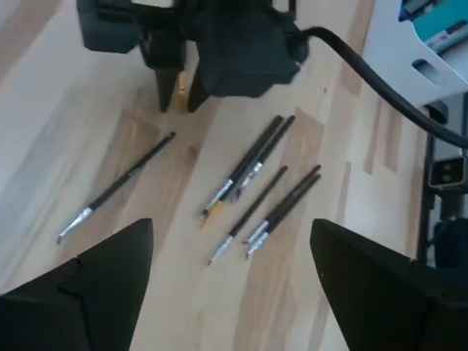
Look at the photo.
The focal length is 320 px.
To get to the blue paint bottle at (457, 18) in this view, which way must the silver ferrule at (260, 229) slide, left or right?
right

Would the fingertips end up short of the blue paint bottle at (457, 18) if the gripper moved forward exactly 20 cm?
yes

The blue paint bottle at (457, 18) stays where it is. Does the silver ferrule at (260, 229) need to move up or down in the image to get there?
up

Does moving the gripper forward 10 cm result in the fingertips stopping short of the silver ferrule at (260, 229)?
yes

